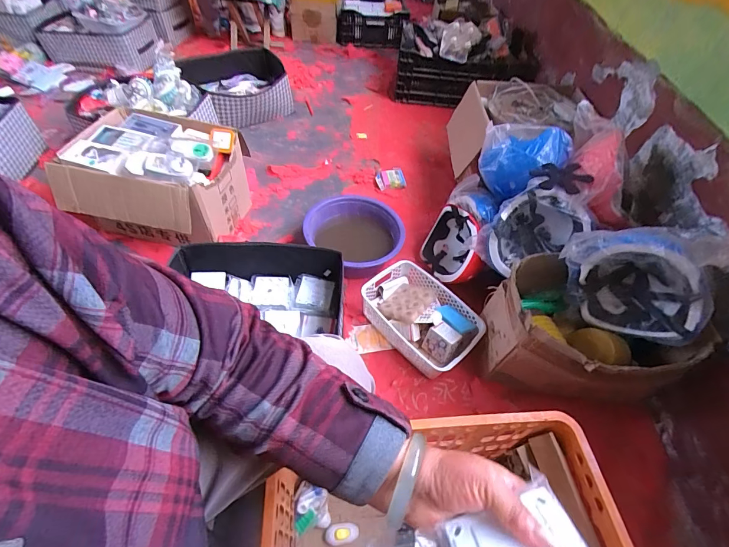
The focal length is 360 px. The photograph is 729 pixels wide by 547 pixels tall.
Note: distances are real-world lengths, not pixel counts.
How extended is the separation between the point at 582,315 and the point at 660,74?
665mm

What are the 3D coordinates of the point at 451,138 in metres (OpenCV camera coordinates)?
(0.336, -0.523, 1.404)

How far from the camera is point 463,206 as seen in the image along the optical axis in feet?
3.273

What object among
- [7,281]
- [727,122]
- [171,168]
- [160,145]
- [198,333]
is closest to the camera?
[7,281]

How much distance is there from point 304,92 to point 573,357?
1.815 meters

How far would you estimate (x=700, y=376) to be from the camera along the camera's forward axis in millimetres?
743

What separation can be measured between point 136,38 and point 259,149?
1112 millimetres

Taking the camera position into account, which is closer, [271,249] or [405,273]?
[271,249]

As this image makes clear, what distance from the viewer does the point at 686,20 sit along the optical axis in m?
0.862

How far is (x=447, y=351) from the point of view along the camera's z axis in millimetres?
862

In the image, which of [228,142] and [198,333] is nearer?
[198,333]

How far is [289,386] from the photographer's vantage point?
0.319 metres

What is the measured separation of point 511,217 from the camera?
2.973 feet

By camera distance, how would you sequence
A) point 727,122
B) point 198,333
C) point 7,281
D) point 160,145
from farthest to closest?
point 160,145 → point 727,122 → point 198,333 → point 7,281

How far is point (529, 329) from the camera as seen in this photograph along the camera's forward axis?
2.277 ft

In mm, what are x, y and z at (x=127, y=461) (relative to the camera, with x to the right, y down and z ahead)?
(-146, 116, 224)

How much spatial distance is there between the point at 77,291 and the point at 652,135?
119.4cm

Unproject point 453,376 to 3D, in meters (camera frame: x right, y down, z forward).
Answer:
(0.218, 0.255, 0.894)

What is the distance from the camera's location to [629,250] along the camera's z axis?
661 mm

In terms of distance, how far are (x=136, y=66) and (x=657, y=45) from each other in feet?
7.284

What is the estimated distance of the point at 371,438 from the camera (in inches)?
11.85

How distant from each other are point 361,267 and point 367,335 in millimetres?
186
